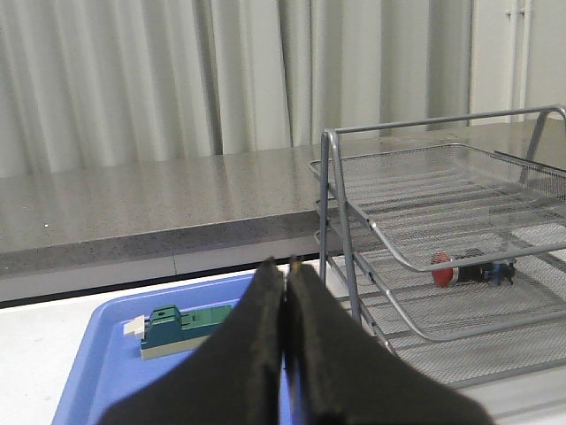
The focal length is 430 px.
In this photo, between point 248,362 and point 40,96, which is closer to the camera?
point 248,362

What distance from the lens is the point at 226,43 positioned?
3.902 ft

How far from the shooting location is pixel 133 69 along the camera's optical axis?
118.2cm

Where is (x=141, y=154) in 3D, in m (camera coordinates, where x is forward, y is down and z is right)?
(1.260, -0.111, -0.410)

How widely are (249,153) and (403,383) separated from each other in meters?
1.214

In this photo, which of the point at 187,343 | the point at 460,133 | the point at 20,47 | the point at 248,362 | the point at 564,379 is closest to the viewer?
the point at 248,362

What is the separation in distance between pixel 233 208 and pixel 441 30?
89.2 centimetres

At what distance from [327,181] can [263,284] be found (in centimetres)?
44.9

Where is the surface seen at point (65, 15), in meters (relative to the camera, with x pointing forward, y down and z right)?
(1.104, -0.447, -0.552)

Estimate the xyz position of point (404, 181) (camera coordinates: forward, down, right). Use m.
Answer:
(0.658, -0.018, 0.183)

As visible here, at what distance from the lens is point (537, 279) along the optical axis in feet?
1.809

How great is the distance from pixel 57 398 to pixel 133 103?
88.0cm

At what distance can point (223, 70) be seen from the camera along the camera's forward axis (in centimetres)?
120.2

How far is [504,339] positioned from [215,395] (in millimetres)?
532

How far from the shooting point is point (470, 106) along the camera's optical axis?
137.0 cm

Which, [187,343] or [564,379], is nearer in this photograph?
[564,379]

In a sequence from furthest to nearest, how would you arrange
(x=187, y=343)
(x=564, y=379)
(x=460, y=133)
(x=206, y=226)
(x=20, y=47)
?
(x=460, y=133), (x=20, y=47), (x=206, y=226), (x=187, y=343), (x=564, y=379)

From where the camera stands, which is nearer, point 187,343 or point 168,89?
point 187,343

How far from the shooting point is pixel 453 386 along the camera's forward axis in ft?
1.322

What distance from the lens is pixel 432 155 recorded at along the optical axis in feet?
2.338

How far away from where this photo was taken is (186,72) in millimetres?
1202

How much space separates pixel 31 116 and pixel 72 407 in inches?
37.98

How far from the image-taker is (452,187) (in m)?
0.612
